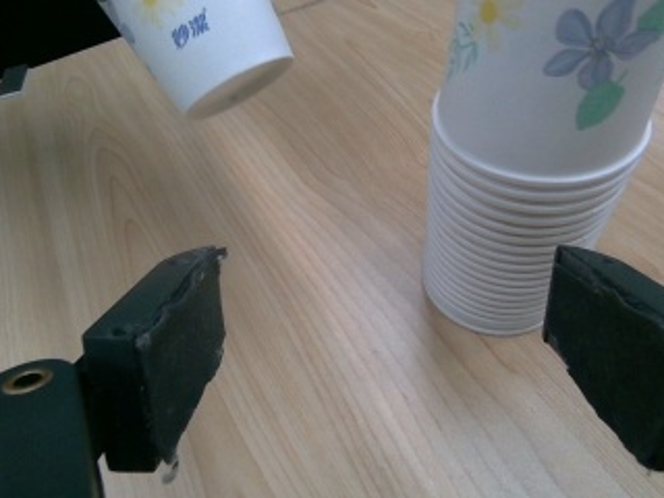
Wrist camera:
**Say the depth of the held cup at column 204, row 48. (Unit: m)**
0.166 m

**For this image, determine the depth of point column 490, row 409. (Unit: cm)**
19.3 cm

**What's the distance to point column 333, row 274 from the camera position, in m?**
0.247 m

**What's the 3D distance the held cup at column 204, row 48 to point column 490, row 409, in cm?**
18.6 cm

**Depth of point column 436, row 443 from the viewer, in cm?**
18.7 cm

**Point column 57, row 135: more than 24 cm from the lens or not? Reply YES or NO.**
YES

